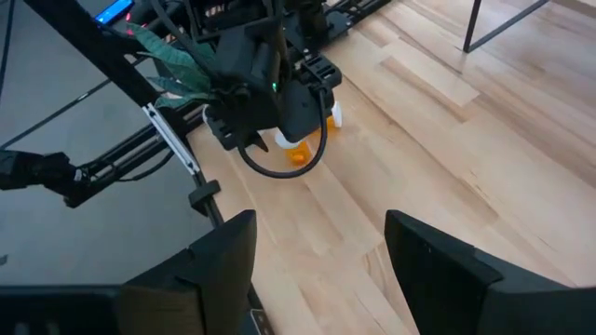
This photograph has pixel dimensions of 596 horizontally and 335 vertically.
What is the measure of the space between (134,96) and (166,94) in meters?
0.058

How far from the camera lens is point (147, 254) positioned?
5.009 ft

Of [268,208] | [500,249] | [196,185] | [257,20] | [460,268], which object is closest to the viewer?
[460,268]

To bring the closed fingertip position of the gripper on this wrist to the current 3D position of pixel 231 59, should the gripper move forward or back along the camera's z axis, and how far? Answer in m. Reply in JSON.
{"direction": "forward", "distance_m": 0.133}

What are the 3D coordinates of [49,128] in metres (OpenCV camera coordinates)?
(-1.896, -0.315, 2.319)

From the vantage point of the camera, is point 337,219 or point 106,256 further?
point 106,256

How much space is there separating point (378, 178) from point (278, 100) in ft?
0.829

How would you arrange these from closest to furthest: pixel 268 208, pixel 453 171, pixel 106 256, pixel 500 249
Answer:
pixel 500 249
pixel 453 171
pixel 268 208
pixel 106 256

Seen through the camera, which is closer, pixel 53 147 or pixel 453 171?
pixel 453 171

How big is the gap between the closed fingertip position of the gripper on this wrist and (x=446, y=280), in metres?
0.047

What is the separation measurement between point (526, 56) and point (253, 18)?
1.609ft

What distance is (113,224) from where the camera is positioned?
1.690 m

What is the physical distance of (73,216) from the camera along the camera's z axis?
5.948 ft

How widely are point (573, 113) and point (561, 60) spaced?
0.105 metres

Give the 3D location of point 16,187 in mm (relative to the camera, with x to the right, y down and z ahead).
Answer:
(-491, 32, 528)

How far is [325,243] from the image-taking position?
444 millimetres

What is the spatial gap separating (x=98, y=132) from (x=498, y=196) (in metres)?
2.391

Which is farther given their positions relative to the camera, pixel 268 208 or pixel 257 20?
pixel 268 208

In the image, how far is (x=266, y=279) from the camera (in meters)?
0.442

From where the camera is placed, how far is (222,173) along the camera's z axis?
564 mm

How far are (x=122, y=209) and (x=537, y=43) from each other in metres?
1.907

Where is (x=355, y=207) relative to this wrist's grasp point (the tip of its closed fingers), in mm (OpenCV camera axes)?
(81, 40, 348)

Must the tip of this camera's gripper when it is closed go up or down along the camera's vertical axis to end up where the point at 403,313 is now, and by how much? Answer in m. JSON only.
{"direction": "down", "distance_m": 0.160}

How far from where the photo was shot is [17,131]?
243.5 centimetres

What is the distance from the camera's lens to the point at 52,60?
2.881 m

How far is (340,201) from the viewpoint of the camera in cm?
46.9

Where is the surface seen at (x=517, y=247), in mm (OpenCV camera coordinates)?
(277, 96, 372)
